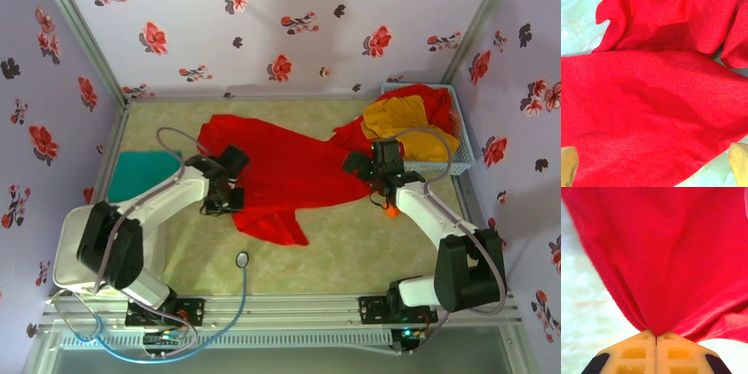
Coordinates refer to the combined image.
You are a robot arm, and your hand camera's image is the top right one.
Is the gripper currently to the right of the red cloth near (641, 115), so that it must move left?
yep
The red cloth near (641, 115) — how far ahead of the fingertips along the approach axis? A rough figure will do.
10 cm
